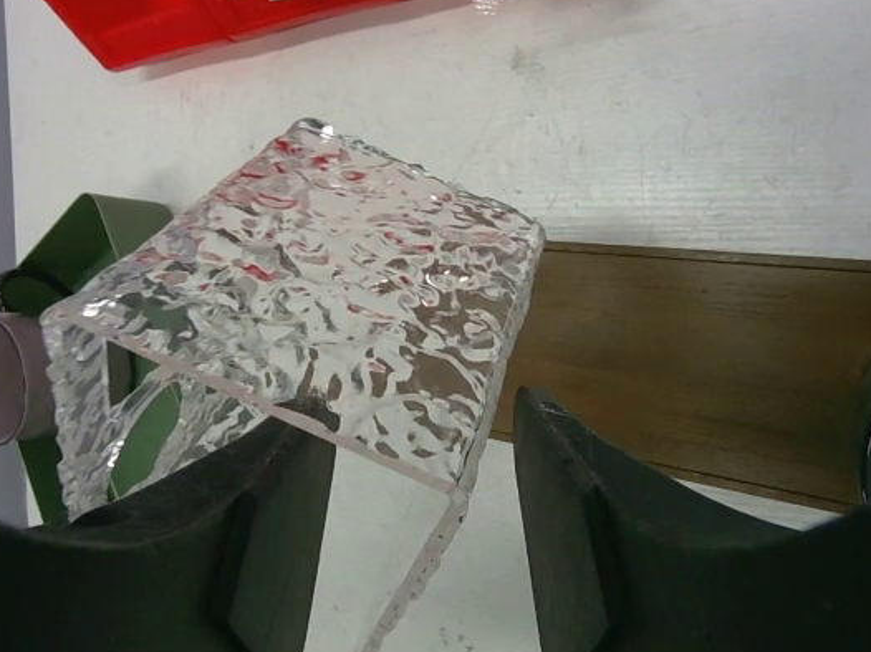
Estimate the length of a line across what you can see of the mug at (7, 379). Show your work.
True size: about 12.4 cm
Edges: (0, 443), (20, 269)
Apparent size = sqrt((20 - 0)^2 + (443 - 269)^2) = 175 px
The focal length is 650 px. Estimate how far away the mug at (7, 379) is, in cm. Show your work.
Distance = focal length * true size / apparent size = 650 * 12.4 / 175 = 46.1 cm
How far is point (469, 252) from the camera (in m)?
0.159
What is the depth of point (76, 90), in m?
0.520
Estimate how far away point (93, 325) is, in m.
0.116
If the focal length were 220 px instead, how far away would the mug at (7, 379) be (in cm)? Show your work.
Distance = focal length * true size / apparent size = 220 * 12.4 / 175 = 15.6 cm
